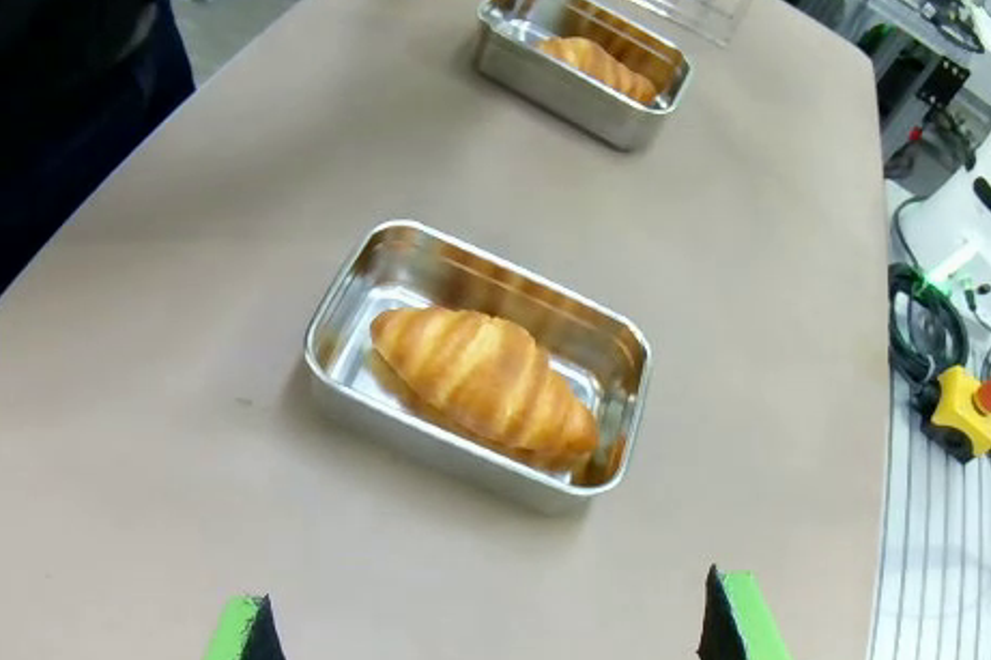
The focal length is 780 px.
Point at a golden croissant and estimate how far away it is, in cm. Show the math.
Position in the image: (471, 364)
Endpoints: (374, 320), (597, 432)
Apparent size = √((597 - 374)² + (432 - 320)²) = 250 px
Real size ≈ 14.9 cm
Depth = focal length · real size / apparent size = 780 · 14.9 / 250 = 46.5 cm
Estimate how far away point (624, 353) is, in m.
0.48
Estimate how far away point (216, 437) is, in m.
0.42
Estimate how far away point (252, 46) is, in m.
0.59
